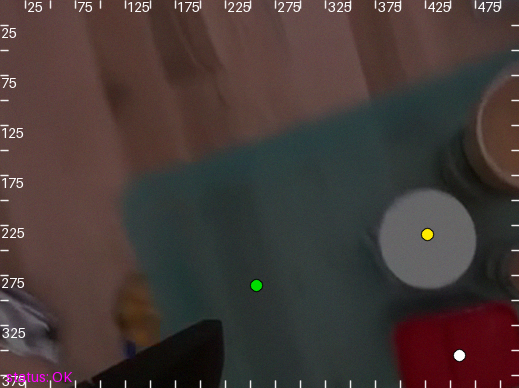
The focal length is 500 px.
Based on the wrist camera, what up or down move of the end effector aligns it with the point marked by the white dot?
82 mm down

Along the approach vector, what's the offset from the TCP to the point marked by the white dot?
129 mm

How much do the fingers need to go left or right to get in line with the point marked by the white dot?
53 mm right

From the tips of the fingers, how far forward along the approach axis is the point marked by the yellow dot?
127 mm

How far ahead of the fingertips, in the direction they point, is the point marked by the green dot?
221 mm

